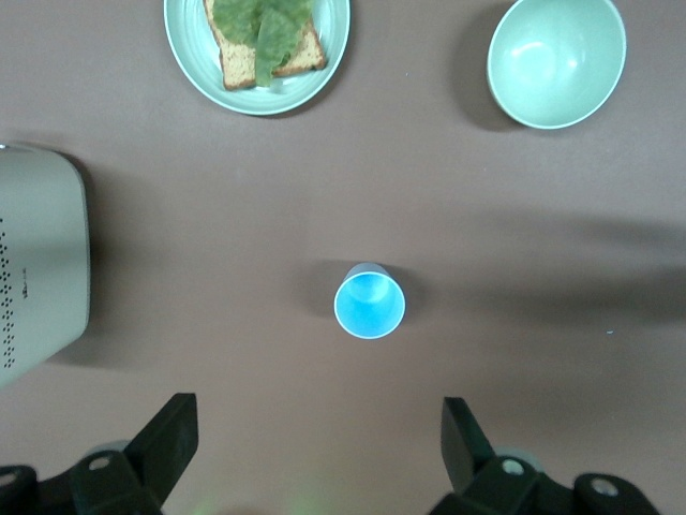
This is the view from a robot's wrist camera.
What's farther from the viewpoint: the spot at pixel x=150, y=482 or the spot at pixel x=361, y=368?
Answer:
The spot at pixel x=361, y=368.
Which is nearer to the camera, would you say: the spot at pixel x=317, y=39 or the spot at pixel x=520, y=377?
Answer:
The spot at pixel x=317, y=39.
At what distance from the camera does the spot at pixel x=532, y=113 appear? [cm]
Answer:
Approximately 45.4 cm.
